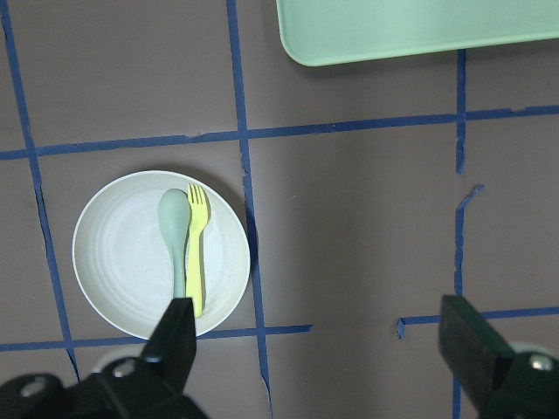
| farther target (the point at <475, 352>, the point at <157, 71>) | The point at <157, 71> |
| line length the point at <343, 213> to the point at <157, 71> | 257 millimeters |
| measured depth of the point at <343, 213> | 469 millimeters |
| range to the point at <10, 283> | 490 millimeters |
